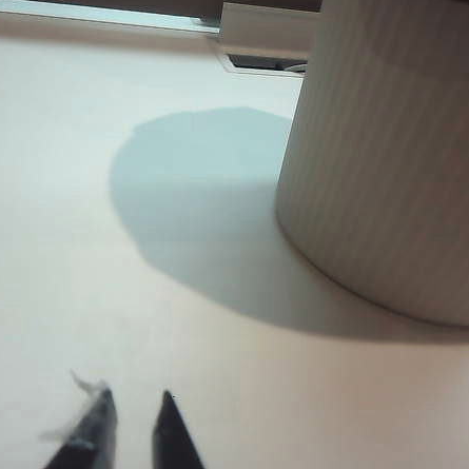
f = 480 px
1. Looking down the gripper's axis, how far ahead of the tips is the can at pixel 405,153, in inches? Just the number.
6.3
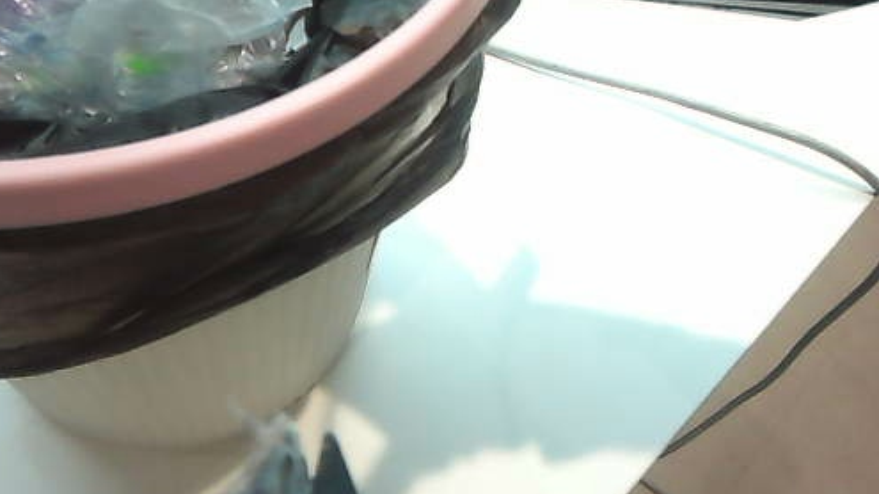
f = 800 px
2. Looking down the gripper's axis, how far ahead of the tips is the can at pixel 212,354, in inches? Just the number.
5.8
